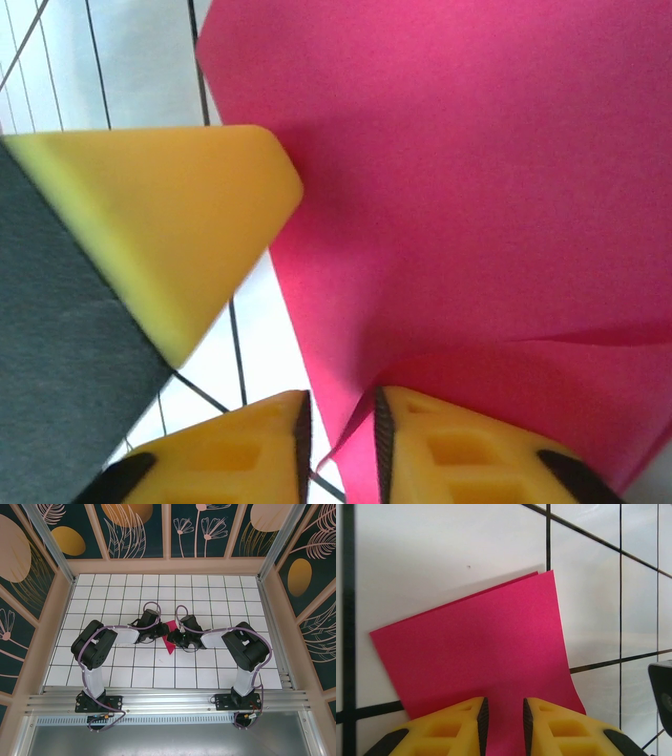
For the fingertips to meet the paper @ (472, 189), what sideways, vertical and forward/back shift is required? (in metres) 0.021 meters to the right, 0.051 meters up, 0.000 meters forward.
